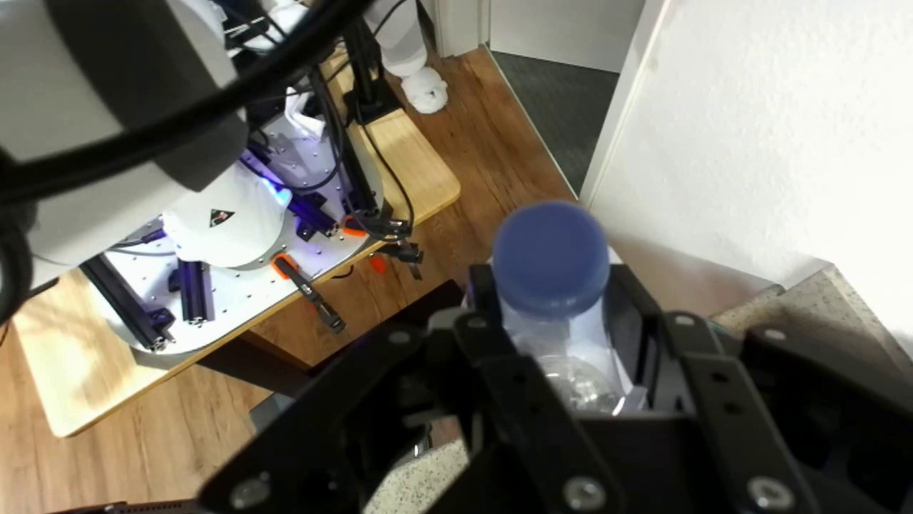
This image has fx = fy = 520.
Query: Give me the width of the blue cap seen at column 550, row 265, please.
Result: 33 mm
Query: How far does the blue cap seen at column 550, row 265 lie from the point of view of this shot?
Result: 150 mm
